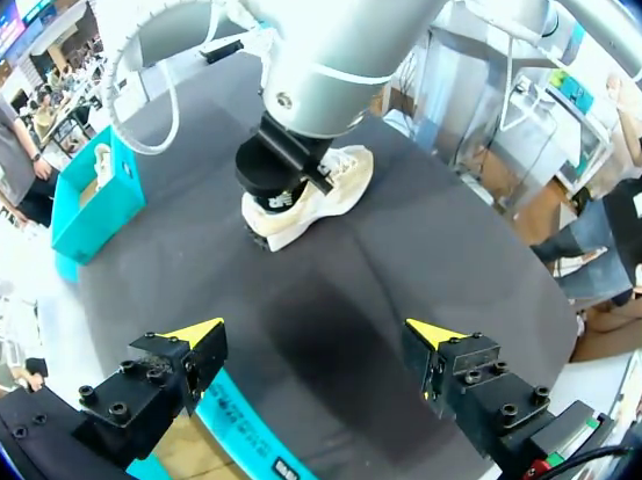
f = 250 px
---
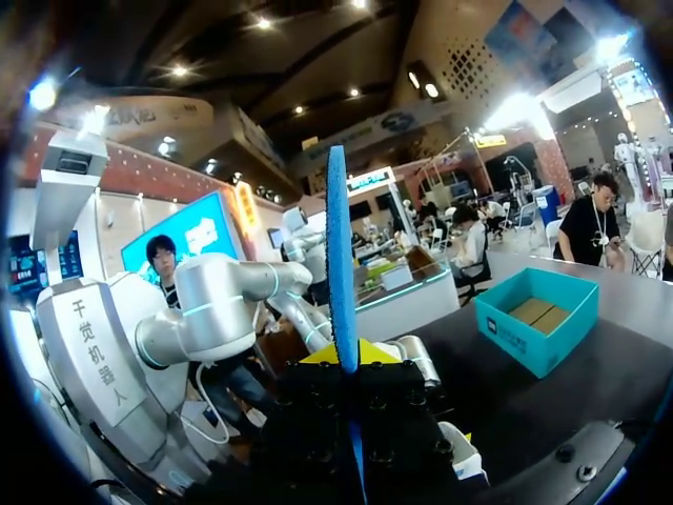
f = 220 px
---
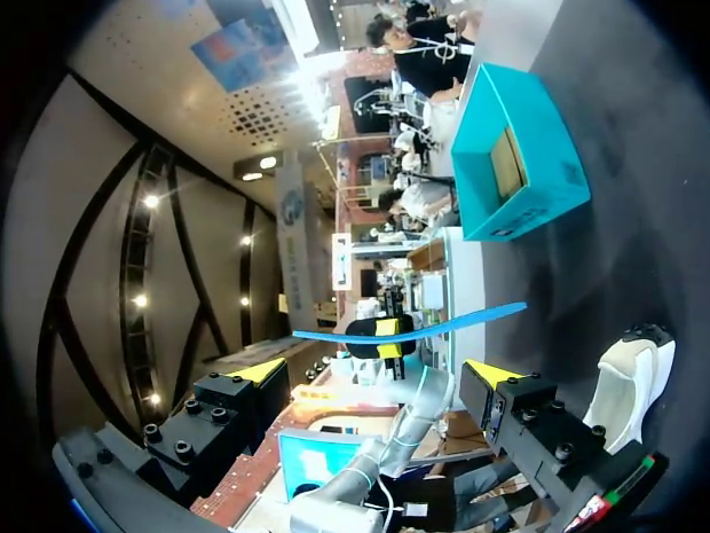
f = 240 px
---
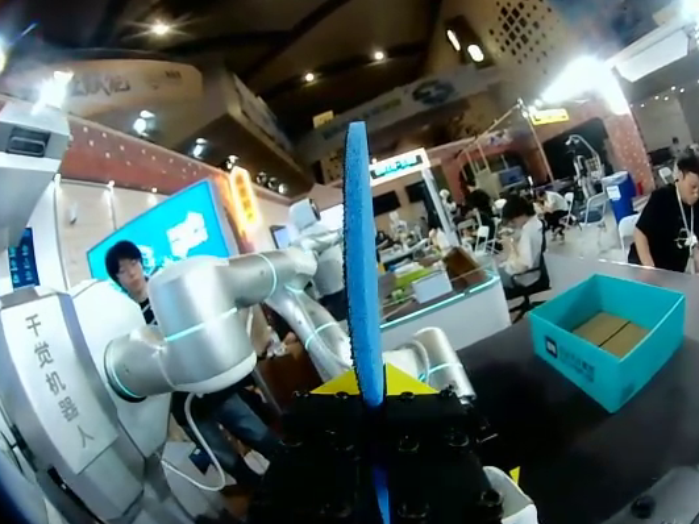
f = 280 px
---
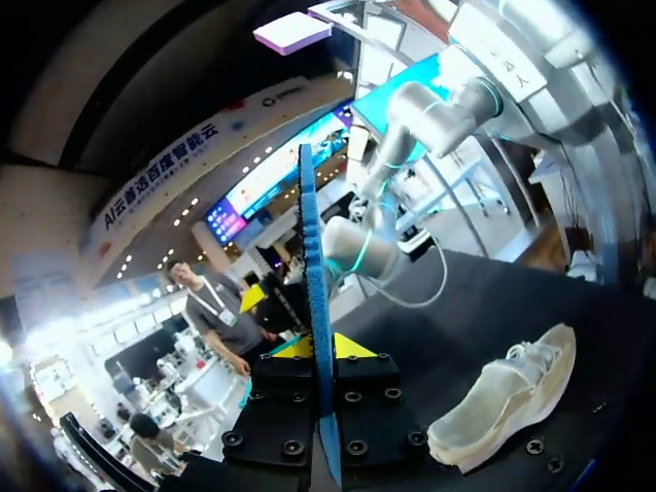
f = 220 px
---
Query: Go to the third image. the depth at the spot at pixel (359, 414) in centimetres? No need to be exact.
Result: Roughly 418 centimeters.
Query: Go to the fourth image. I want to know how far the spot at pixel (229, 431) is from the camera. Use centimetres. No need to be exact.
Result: About 109 centimeters.
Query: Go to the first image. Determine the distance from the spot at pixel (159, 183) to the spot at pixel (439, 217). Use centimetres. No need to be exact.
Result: They're about 70 centimeters apart.
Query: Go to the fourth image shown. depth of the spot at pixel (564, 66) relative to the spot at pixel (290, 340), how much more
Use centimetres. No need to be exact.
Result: By about 108 centimeters.
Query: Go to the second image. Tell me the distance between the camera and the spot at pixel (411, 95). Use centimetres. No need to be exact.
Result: Approximately 515 centimeters.
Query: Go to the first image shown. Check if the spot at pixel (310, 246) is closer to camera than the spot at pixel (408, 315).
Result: No.
